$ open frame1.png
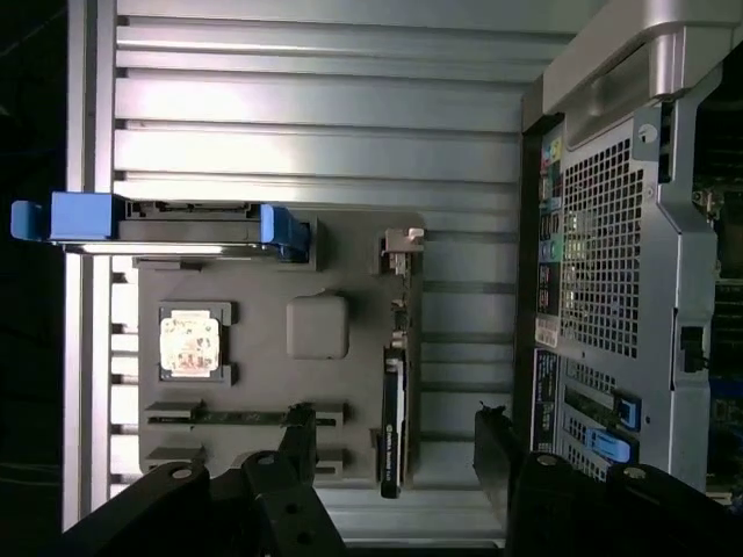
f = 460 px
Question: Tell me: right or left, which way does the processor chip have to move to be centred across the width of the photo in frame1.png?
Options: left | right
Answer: right

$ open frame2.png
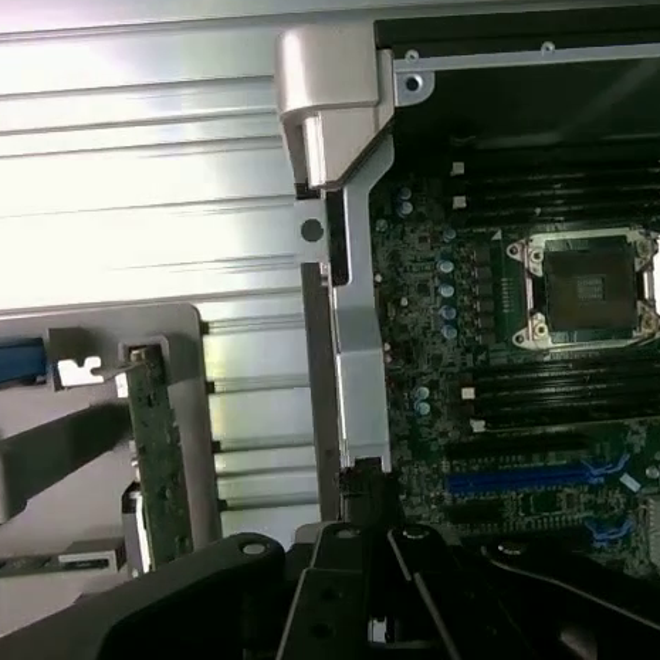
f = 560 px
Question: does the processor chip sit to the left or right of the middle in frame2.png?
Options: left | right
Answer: right

